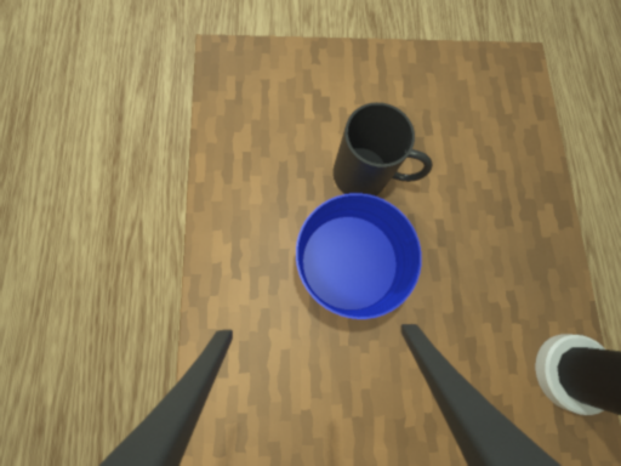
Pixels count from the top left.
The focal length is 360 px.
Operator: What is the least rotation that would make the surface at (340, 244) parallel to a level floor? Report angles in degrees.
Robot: 0
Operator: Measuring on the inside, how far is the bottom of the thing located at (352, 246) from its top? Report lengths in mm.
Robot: 62
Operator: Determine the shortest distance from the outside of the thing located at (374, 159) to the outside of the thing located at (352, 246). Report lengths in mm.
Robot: 16
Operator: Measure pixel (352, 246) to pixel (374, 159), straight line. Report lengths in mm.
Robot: 127
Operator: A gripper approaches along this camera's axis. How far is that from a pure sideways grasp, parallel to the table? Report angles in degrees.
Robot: 76
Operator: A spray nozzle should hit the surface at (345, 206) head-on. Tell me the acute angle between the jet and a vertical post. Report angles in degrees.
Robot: 82
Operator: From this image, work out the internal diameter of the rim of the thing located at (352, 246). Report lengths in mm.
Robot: 137
